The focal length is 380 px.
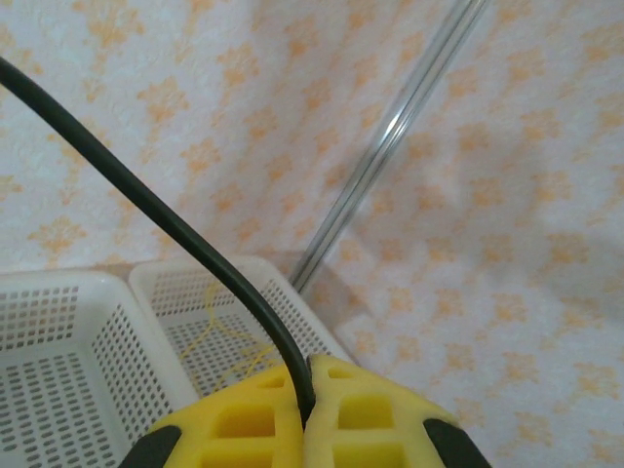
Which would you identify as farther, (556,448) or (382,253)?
(382,253)

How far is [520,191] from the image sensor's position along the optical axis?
1.927ft

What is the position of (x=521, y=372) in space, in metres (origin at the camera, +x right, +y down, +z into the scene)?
(0.335, 0.216, 0.595)

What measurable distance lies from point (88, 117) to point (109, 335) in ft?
0.89

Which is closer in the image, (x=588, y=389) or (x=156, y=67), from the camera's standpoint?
(x=156, y=67)

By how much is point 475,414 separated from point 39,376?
0.65m

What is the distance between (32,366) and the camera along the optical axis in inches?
18.05

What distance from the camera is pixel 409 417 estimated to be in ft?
0.21

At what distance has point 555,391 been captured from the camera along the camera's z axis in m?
0.57

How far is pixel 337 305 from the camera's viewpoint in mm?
819

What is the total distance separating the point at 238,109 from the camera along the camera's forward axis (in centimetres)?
48.4

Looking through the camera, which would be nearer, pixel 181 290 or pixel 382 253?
pixel 181 290

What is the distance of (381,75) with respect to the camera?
610mm

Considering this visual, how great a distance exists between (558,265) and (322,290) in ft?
1.47

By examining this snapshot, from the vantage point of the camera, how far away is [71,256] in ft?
1.54

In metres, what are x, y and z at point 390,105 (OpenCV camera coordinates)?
(0.147, -0.229, 0.678)

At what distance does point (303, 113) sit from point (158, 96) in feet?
0.71
